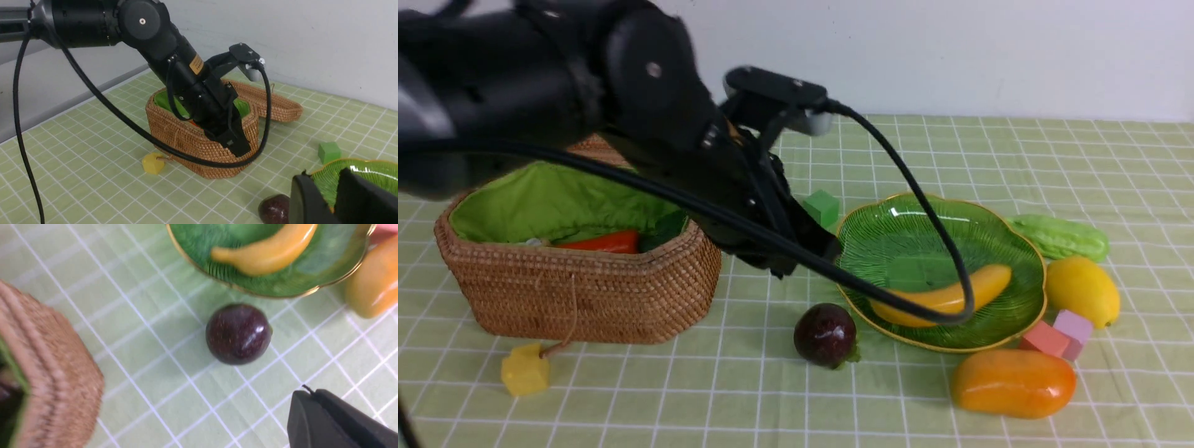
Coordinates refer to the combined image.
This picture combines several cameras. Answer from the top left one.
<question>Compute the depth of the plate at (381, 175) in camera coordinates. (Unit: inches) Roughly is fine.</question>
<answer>24</answer>
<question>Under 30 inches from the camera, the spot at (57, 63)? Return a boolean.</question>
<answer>false</answer>
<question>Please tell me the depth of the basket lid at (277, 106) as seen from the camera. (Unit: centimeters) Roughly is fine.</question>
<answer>78</answer>
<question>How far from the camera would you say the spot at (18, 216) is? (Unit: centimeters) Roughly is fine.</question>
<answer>65</answer>
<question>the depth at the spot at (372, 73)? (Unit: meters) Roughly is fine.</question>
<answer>0.82</answer>
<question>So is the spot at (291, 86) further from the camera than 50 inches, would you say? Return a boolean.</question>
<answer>false</answer>
